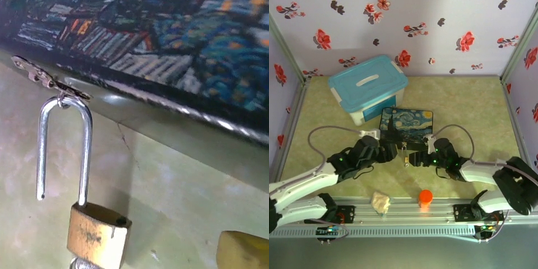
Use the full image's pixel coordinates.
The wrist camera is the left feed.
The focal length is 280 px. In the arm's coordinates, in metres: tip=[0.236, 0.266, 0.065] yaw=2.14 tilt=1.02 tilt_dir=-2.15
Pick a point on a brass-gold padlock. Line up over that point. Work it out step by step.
Brass-gold padlock: at (98, 238)
Where the gripper would land: (168, 254)
Offset right in the image ≈ -0.025 m
Offset up in the image ≈ 0.008 m
Image right, in the arm's axes = (cos(yaw), sin(yaw)) = (cos(2.14), sin(2.14)) = (-0.539, 0.842)
Image up, in the arm's axes = (-sin(yaw), cos(yaw)) = (-0.842, -0.539)
Move = offset right × image right + offset up × image up = -0.025 × (-0.539, 0.842) + 0.008 × (-0.842, -0.539) = (0.007, -0.025) m
Target = tip + move = (0.236, 0.266) + (0.007, -0.025) = (0.243, 0.241) m
Distance to move = √(0.007² + (-0.025)²) = 0.026 m
Already lined up (within 0.02 m)? 0.026 ≥ 0.02, so no
